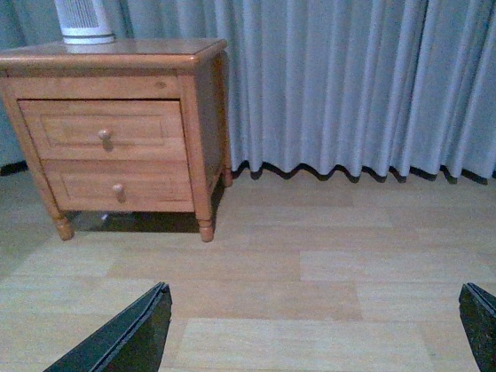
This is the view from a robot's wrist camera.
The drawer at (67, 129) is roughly 0.135 metres across.
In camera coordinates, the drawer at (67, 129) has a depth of 0.808 metres.
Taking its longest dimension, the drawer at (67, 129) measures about 0.351 metres.
